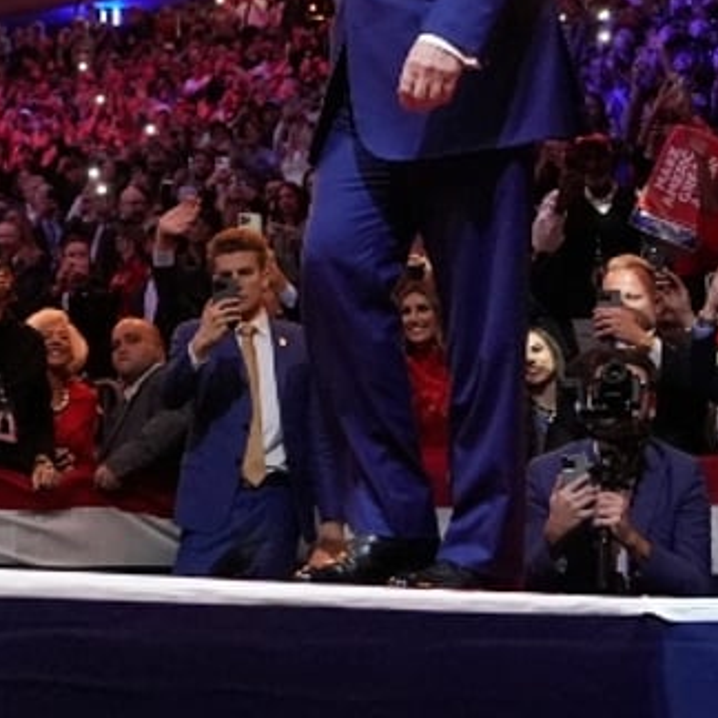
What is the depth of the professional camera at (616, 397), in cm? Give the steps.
Opposite edges: (612, 360), (612, 430)
Actual size ~ 12.6 cm
Size in pixels = 430 - 360 = 70 px
Focal length ~ 2020 px
Distance from the camera = focal length * actual size / size in pixels = 2020 * 12.6 / 70 = 363.6 cm
